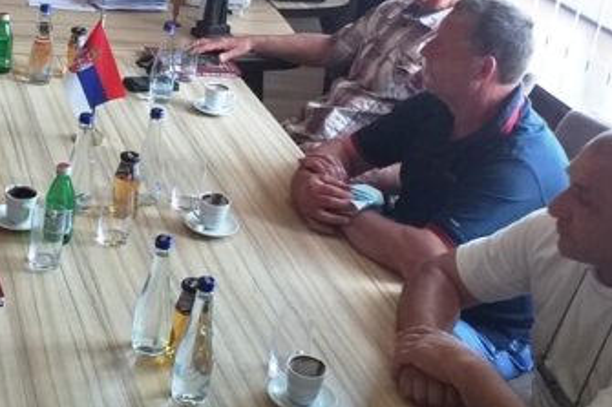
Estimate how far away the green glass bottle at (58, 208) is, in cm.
218.5
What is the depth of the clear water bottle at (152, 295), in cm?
187.4
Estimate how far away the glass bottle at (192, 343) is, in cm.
171.9
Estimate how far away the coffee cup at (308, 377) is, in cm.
181.2
